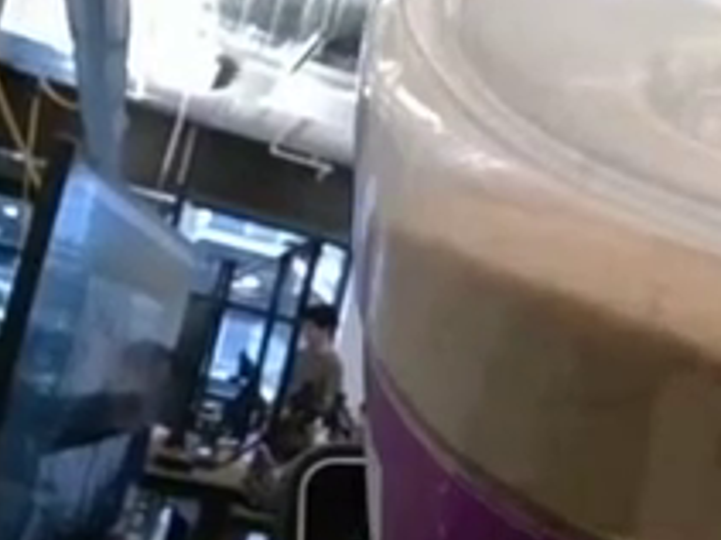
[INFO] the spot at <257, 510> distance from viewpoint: 3.48 metres
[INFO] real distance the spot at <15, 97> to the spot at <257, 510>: 2.90 metres
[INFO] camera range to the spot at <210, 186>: 5.39 metres
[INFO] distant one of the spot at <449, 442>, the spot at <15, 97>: The spot at <15, 97>
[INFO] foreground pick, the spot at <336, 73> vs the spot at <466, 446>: The spot at <466, 446>
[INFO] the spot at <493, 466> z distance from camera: 0.06 metres
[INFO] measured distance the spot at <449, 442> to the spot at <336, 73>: 4.88 metres
